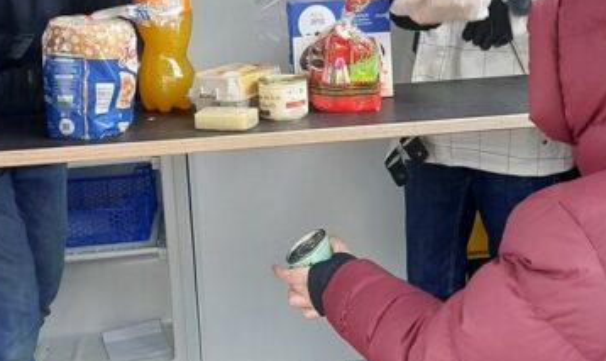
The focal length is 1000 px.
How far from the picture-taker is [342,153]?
263 centimetres

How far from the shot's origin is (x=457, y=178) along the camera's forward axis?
7.28 ft

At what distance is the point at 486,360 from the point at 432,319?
11cm

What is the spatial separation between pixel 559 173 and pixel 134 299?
1347 millimetres

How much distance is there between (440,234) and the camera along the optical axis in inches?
89.9

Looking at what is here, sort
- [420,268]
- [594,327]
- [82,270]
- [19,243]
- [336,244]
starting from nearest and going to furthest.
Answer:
[594,327] → [336,244] → [19,243] → [420,268] → [82,270]

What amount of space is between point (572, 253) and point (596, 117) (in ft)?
0.53

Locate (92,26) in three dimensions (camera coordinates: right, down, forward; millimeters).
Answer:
(-326, -240, 1556)

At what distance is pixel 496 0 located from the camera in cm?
191

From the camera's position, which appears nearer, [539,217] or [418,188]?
[539,217]

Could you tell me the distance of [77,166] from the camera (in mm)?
2772

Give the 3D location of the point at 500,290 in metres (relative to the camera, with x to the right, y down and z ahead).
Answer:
(0.22, 0.12, 1.13)

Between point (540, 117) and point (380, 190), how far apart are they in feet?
4.92

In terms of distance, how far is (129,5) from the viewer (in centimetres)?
170

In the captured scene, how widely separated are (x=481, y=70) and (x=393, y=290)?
882 mm

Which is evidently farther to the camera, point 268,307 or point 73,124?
point 268,307

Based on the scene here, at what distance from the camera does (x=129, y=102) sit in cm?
161

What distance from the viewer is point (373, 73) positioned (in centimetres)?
172

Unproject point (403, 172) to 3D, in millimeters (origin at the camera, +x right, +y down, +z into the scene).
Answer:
(230, -20, 2263)

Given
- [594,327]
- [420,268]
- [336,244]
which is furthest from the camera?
[420,268]

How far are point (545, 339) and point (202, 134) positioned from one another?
71 cm

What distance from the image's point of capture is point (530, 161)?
2.04 m
